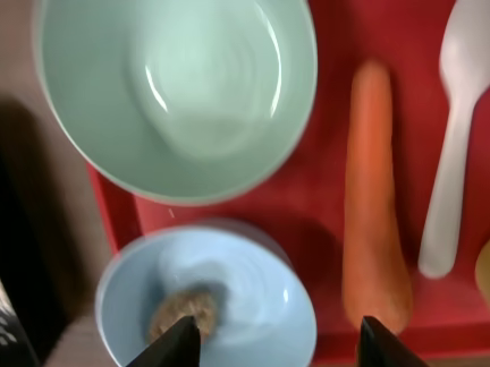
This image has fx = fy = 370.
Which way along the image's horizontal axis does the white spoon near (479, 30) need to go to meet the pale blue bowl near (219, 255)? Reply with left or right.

Left.

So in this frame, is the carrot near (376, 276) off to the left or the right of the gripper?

Right.

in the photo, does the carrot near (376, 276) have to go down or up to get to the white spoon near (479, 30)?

Up.

